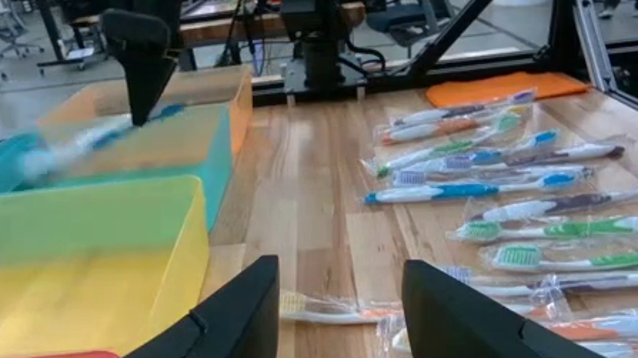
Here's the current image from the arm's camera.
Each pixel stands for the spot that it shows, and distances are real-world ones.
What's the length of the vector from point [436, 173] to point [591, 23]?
around 39.3 centimeters
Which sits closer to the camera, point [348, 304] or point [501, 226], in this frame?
point [348, 304]
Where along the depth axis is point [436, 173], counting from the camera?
around 49.6 centimeters
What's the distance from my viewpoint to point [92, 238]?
around 40.9 centimeters
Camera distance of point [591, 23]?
around 68.7 centimeters
